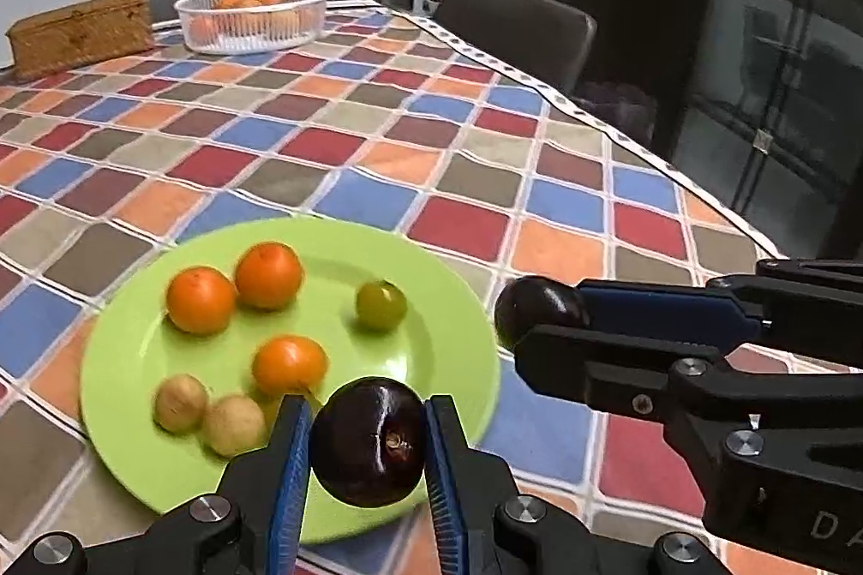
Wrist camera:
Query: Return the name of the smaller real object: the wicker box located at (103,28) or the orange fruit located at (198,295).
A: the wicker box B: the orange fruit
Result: B
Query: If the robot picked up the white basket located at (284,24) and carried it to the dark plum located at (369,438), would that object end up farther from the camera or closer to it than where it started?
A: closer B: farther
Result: A
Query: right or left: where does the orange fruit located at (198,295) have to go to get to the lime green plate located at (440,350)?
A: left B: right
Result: B
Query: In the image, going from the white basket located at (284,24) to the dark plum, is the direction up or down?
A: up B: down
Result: B
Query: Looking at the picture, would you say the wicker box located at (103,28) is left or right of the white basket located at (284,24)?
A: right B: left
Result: B
